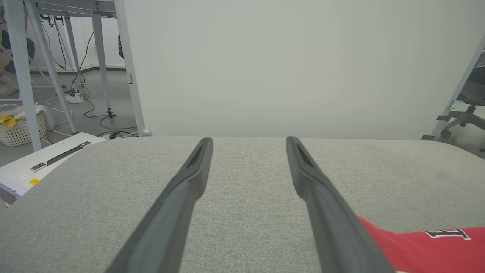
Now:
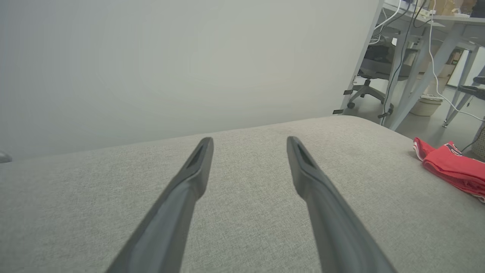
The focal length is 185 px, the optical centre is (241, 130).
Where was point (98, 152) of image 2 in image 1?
[224, 138]
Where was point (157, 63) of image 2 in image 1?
[261, 79]
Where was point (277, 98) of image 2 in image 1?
[360, 115]
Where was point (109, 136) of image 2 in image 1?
[216, 130]
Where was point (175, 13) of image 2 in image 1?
[282, 41]
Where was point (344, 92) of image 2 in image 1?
[438, 117]
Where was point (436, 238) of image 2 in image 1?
out of view
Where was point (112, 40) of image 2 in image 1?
[234, 61]
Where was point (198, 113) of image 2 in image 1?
[284, 122]
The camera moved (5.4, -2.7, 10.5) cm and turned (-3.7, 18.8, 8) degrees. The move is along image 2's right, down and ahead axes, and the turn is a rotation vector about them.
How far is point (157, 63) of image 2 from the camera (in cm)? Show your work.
Match in image 1: (261, 79)
Lens distortion: small
Corrected for the turn = (261, 79) rotated by (3.7, -18.8, -8) degrees = (191, 66)
Shift in x = 191 - 157 = 34 px
Pixels from centre = 191 - 241 = -50 px
Depth = (focal length × move right - pixels from centre × move ahead) / shift = (185 × 5.4 - (-50) × 10.5) / 34 = (999 - (-525)) / 34 = 1524 / 34 = 44.8 cm
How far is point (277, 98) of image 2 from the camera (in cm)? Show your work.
Match in image 1: (360, 115)
Lens distortion: small
Corrected for the turn = (360, 115) rotated by (3.7, -18.8, -8) degrees = (284, 95)
Shift in x = 284 - 277 = 7 px, too small to triangulate
Depth ≈ 62.1 cm
